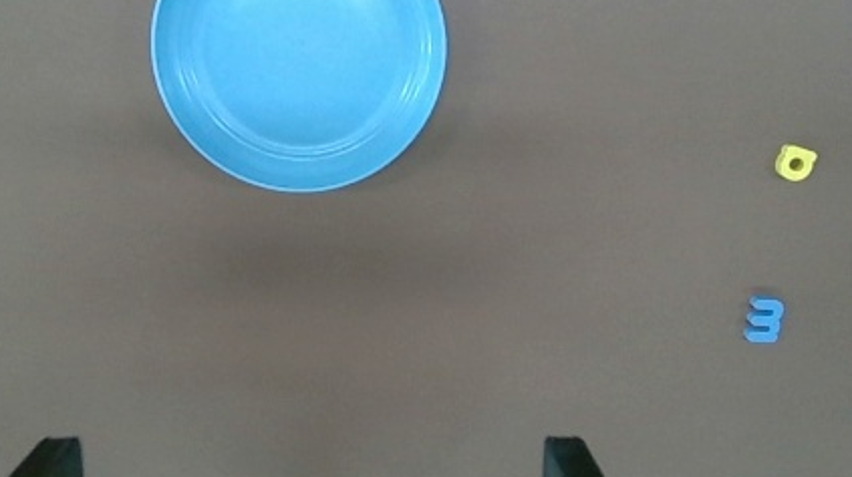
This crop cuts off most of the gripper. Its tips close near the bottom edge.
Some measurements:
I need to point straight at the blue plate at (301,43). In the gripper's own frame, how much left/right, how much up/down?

Left: 34 mm, up: 109 mm

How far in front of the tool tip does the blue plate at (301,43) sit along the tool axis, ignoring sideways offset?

388 mm

